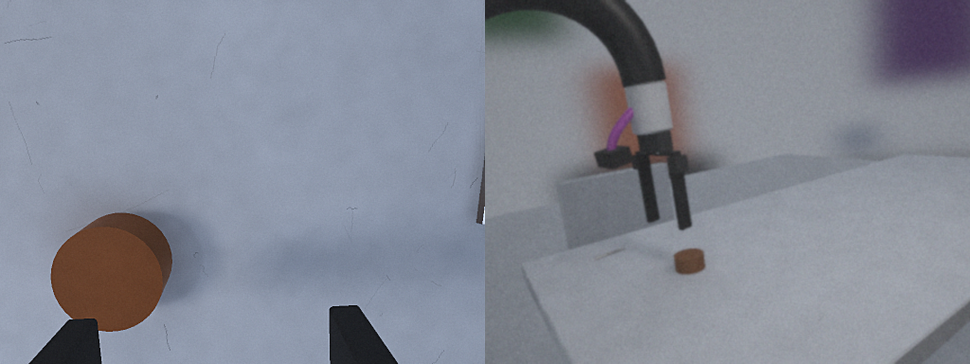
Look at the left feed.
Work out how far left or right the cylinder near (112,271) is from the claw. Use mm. It comes to 45 millimetres to the left.
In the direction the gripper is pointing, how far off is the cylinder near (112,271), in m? About 0.038 metres.
